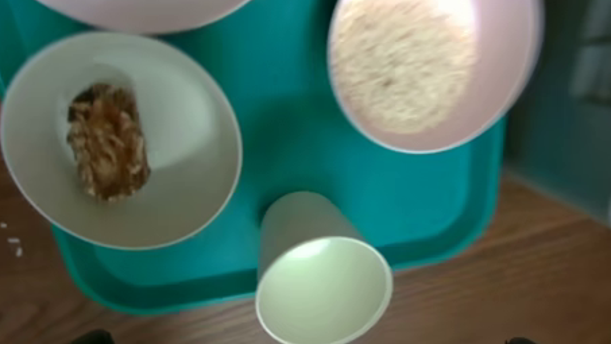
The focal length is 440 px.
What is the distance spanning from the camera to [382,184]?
320mm

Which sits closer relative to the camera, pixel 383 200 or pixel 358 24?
pixel 358 24

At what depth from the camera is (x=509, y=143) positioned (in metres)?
0.322

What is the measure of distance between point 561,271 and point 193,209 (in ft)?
1.086

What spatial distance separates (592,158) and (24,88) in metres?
0.307

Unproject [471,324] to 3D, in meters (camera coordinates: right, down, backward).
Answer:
(0.153, 0.140, -0.392)

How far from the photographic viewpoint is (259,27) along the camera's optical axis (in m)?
0.266

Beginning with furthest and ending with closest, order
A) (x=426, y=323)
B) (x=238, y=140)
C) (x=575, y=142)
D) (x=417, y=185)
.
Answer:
(x=426, y=323) → (x=417, y=185) → (x=575, y=142) → (x=238, y=140)

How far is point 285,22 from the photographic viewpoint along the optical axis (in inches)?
10.55

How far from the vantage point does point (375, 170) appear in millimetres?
315

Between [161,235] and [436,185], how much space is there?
0.198m

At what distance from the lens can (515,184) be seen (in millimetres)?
344

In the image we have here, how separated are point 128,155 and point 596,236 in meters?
0.386

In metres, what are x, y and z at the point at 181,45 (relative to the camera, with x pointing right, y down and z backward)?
(-0.073, -0.074, -0.263)

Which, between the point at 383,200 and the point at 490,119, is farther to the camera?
the point at 383,200

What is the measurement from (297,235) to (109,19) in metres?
0.152

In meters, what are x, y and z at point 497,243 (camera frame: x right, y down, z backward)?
(0.161, 0.060, -0.363)

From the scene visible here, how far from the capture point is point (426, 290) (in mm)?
369

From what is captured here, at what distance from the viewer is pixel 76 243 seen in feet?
0.944

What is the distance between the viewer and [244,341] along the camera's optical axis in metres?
0.356

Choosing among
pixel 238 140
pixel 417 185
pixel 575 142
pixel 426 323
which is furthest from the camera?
pixel 426 323

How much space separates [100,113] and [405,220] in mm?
222

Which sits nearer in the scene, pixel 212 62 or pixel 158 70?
pixel 158 70
